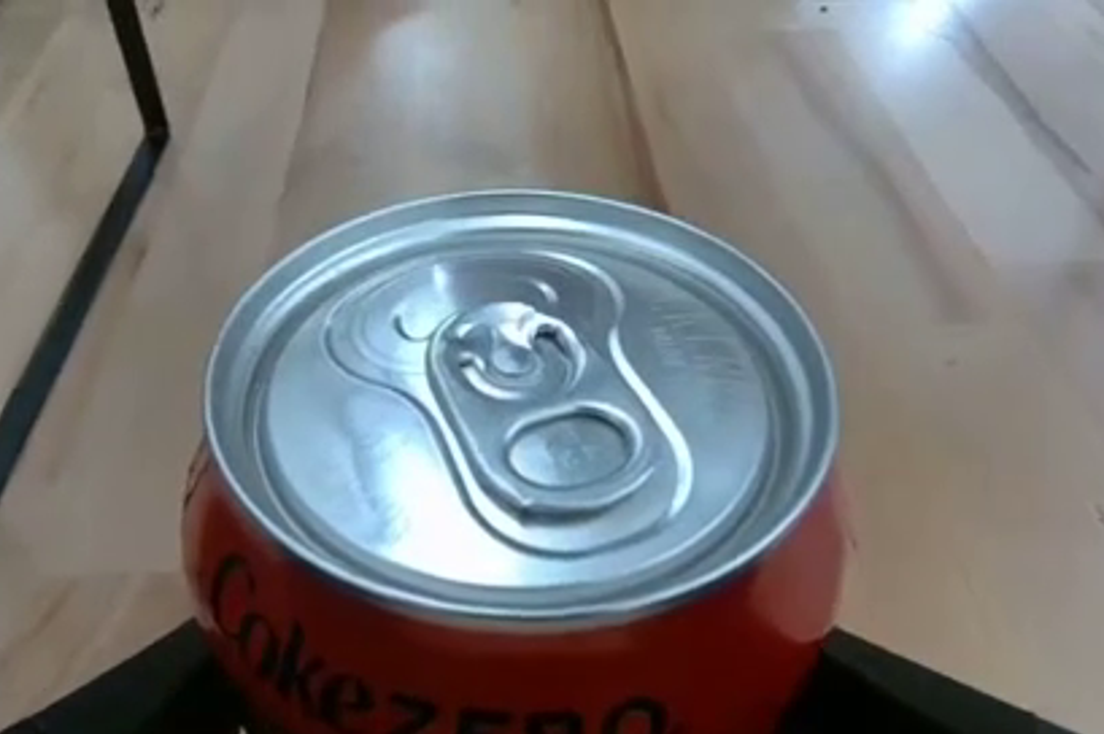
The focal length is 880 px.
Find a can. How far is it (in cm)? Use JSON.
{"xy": [516, 522], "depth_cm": 7.5}
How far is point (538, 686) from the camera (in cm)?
7.2
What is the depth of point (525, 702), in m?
0.07
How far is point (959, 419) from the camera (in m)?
0.24
